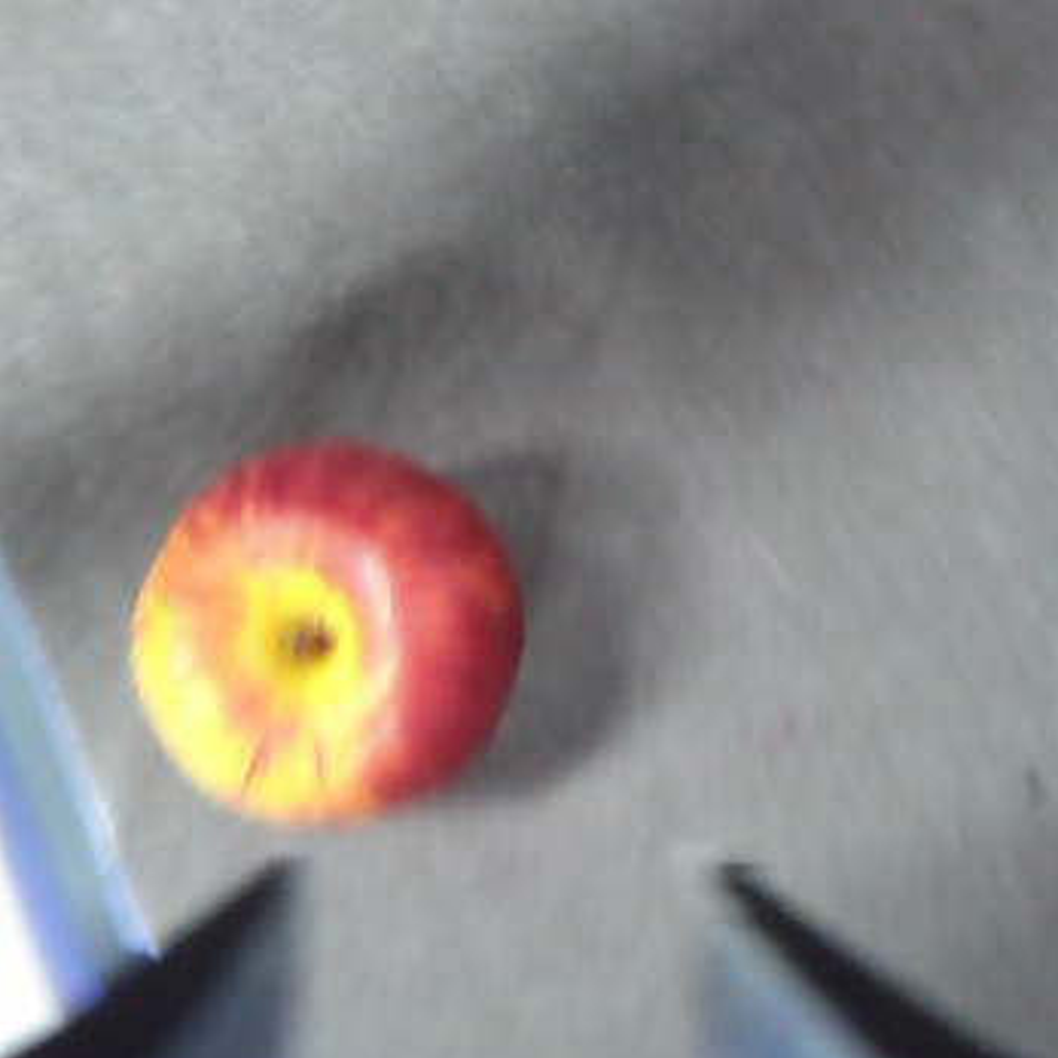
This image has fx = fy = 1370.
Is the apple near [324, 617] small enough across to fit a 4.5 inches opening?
Yes
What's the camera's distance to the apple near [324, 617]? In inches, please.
About 10.1 inches
